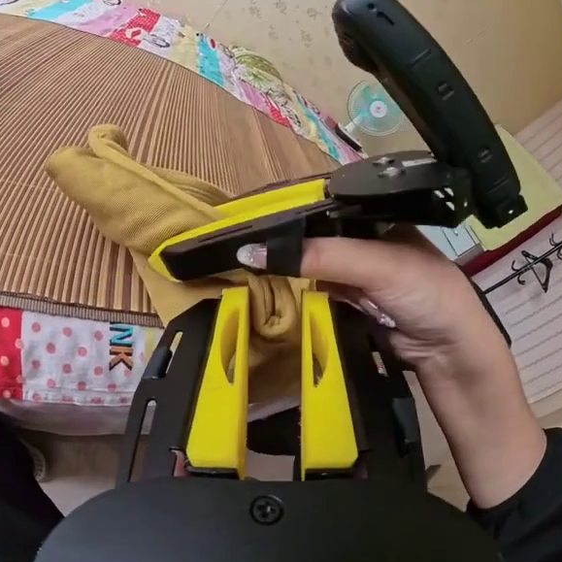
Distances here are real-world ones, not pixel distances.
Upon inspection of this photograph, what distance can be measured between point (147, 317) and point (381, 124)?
1.756 meters

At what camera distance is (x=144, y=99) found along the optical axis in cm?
46.8

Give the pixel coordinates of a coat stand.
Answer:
(543, 258)

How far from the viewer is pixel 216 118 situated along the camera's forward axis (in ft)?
2.045

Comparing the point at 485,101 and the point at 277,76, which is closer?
the point at 277,76

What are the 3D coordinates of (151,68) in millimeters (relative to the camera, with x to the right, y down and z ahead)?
(-347, -582, 565)

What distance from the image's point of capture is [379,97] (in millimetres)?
1371

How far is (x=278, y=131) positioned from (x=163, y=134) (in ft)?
1.724

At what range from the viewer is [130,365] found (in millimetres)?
234

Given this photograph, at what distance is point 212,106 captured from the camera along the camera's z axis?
2.136ft

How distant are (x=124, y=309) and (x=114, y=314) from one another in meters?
0.013

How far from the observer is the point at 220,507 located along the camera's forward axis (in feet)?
0.142

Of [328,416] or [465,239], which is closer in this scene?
[328,416]

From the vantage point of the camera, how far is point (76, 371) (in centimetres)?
19.9

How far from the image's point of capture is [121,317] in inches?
9.40

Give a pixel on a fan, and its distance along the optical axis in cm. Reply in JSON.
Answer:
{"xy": [373, 109], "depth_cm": 142.6}

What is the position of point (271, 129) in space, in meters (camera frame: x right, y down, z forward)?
(-0.032, -0.507, 0.841)

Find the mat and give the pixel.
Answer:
[3,141]

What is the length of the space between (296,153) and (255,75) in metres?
0.634

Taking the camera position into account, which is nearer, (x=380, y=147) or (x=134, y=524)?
(x=134, y=524)
